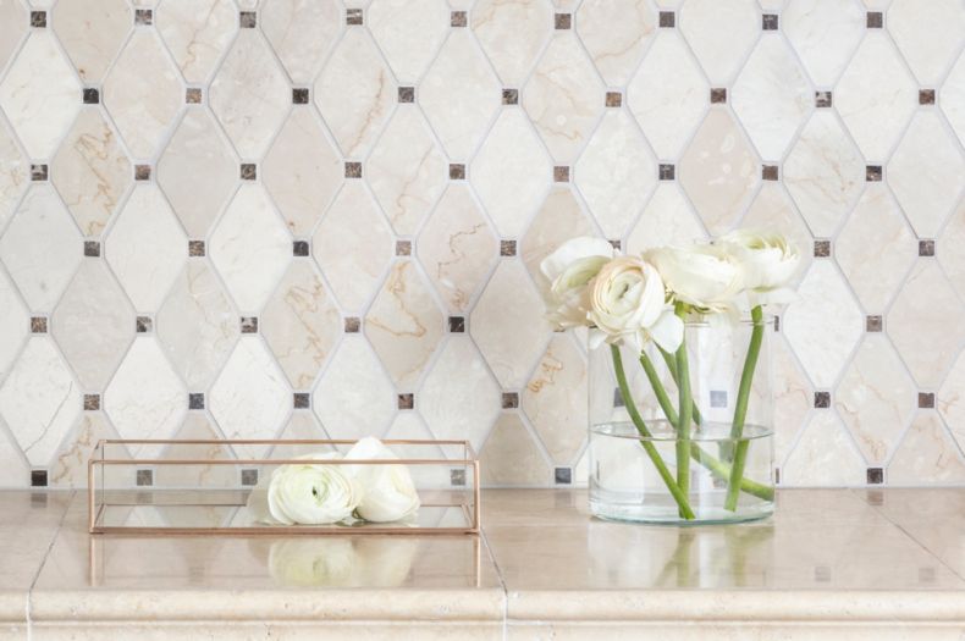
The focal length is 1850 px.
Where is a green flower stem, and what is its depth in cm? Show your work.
Position in the image: (744, 410)
Edges: (729, 508), (759, 305)
Size in pixels = sqrt((759 - 729)^2 + (508 - 305)^2) = 205 px
True size ≈ 13.7 cm
Depth = focal length * true size / size in pixels = 1850 * 13.7 / 205 = 123.6 cm
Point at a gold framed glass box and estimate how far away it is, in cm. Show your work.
Position in the image: (249, 469)
Edges: (88, 484), (477, 484)
Size in pixels = 477 - 88 = 389 px
True size ≈ 28.5 cm
Depth = focal length * true size / size in pixels = 1850 * 28.5 / 389 = 135.5 cm
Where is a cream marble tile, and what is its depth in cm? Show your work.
Position in the image: (353, 247)
Edges: (352, 181), (354, 313)
Size in pixels = sqrt((354 - 352)^2 + (313 - 181)^2) = 132 px
True size ≈ 9.8 cm
Depth = focal length * true size / size in pixels = 1850 * 9.8 / 132 = 137.3 cm
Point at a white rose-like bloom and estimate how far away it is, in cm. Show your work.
Position in the image: (632, 307)
Edges: (600, 270), (673, 351)
Size in pixels = sqrt((673 - 600)^2 + (351 - 270)^2) = 109 px
True size ≈ 7.0 cm
Depth = focal length * true size / size in pixels = 1850 * 7.0 / 109 = 118.8 cm
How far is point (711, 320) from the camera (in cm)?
123.6
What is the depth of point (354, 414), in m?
1.380
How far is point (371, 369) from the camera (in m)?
1.380
